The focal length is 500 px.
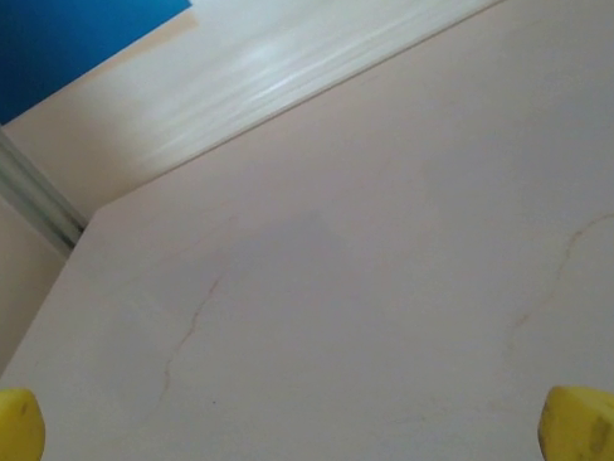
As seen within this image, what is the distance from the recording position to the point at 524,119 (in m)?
0.30

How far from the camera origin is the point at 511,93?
1.057 ft

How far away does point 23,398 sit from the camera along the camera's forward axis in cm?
8.6

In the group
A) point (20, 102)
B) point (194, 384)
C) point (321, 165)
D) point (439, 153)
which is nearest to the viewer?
point (194, 384)

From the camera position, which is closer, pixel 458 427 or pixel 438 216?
pixel 458 427

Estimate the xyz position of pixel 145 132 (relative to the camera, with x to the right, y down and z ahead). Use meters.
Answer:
(-0.171, -0.103, 0.513)

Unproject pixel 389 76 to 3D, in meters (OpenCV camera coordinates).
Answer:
(0.071, -0.134, 0.434)

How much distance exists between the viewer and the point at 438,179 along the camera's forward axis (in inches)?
11.55

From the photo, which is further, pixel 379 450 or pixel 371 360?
pixel 371 360

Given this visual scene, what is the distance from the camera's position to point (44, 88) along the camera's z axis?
1.586 ft

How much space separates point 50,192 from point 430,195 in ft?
1.46

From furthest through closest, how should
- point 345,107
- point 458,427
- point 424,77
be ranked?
1. point 345,107
2. point 424,77
3. point 458,427

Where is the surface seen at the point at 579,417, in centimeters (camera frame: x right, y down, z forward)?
(4.5, 3.1, 8.4)

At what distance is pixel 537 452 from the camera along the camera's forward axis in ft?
0.53

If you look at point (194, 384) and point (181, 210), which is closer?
point (194, 384)

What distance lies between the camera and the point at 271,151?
440 mm

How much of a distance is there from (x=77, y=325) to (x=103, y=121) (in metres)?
0.23

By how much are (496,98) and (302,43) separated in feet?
0.67

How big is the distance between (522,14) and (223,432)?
1.237 feet

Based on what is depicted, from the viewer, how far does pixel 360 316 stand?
0.24 m

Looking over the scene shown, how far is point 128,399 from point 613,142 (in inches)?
11.46

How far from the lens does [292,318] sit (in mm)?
265

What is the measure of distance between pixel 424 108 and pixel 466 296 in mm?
185
